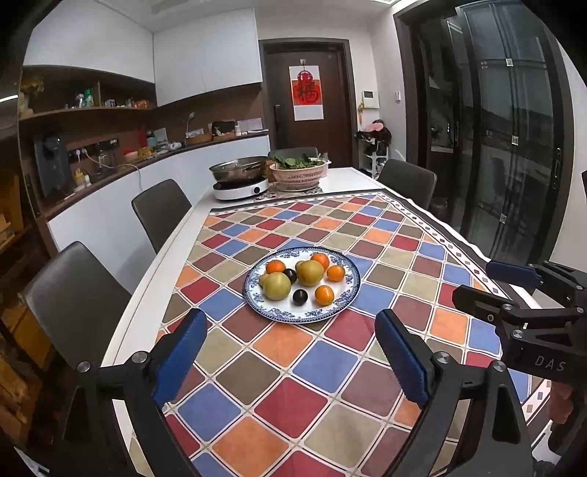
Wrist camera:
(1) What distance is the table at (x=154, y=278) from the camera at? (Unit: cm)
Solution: 48.5 cm.
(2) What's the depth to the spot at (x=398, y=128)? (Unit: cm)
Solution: 176.8 cm.
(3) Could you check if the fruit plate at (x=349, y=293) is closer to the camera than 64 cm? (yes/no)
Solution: Yes.
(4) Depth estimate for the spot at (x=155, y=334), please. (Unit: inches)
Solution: 13.2 in.
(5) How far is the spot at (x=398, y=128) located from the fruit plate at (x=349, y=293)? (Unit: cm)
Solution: 208.8 cm.
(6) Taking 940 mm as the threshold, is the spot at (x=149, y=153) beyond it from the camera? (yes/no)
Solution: Yes.
